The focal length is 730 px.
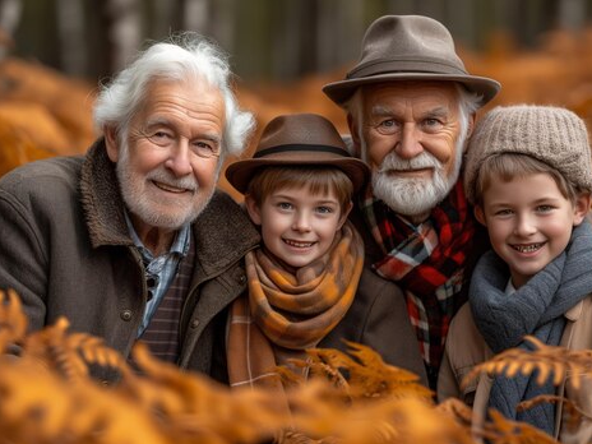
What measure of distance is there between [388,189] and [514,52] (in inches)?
581

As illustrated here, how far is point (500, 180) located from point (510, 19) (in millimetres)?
31775

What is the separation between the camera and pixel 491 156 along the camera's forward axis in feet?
9.47

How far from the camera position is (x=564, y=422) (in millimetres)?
2577

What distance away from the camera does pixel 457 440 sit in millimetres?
1884

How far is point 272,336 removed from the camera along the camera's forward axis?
2.98 meters

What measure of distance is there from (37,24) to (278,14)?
12429 millimetres

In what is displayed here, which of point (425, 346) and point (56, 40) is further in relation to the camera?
point (56, 40)

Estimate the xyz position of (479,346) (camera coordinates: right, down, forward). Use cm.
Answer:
(74, 50, 293)

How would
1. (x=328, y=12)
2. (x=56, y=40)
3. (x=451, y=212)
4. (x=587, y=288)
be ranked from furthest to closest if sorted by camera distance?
1. (x=56, y=40)
2. (x=328, y=12)
3. (x=451, y=212)
4. (x=587, y=288)

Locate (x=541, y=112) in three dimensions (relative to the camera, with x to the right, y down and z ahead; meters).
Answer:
(0.98, -0.44, 2.92)

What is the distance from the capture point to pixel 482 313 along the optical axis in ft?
9.14

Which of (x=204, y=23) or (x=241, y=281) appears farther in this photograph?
(x=204, y=23)

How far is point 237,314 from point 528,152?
1354mm

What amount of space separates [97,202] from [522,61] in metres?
11.2

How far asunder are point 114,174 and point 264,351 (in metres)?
1.02

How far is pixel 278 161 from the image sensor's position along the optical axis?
306 centimetres

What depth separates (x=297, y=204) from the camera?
10.2 ft

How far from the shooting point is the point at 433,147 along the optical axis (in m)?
3.12

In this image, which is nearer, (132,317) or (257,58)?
(132,317)

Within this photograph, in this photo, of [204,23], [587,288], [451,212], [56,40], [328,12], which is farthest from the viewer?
[56,40]

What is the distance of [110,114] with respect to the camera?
311 cm

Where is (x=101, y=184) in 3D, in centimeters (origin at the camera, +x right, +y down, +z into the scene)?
(-82, -16, 306)
